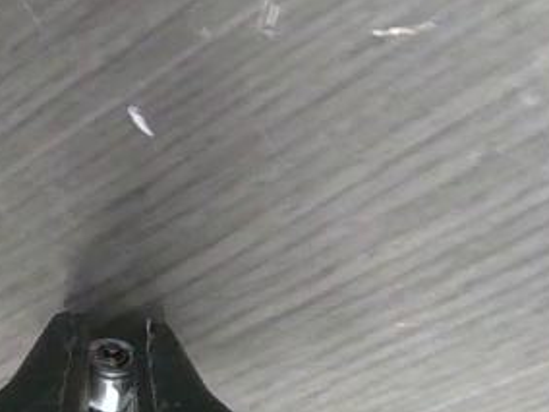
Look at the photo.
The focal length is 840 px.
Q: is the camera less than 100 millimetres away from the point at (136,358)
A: no
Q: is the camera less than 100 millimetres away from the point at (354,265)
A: no
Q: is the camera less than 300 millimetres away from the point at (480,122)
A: yes
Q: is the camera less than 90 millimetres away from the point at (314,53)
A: no
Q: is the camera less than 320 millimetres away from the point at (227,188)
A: yes
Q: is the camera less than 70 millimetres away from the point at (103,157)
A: no
